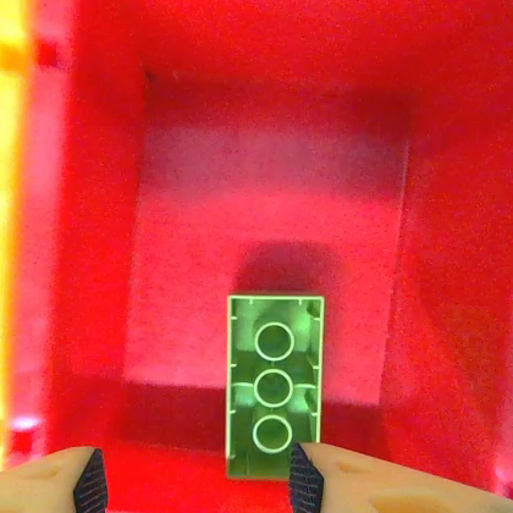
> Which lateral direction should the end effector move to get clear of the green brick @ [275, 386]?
left
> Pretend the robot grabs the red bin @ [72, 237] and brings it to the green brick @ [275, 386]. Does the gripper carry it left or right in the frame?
right
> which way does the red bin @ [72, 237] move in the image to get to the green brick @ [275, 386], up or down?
down
